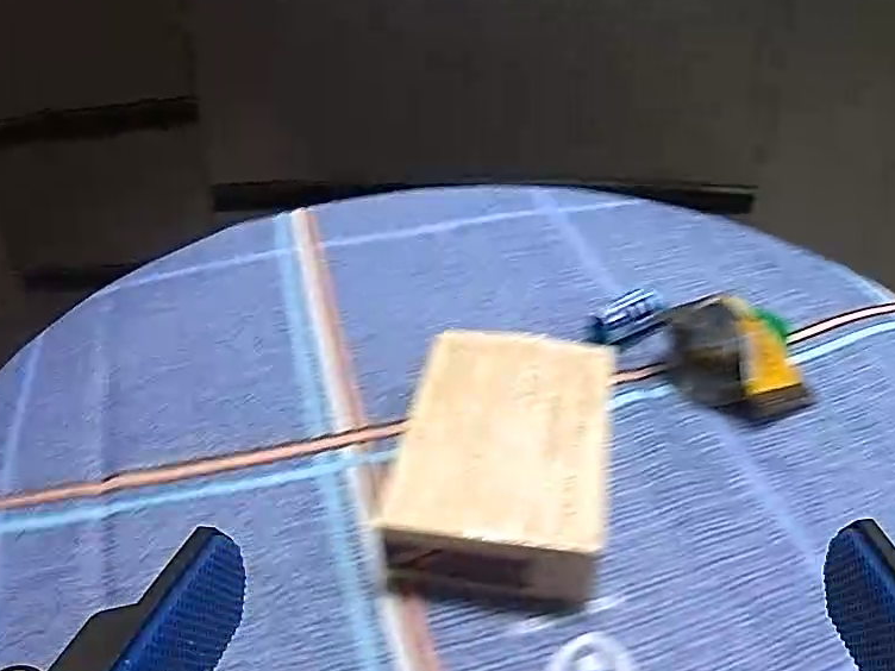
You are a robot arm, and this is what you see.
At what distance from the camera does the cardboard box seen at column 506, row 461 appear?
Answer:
approx. 25.1cm
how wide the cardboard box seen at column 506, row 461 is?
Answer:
approx. 7.4cm
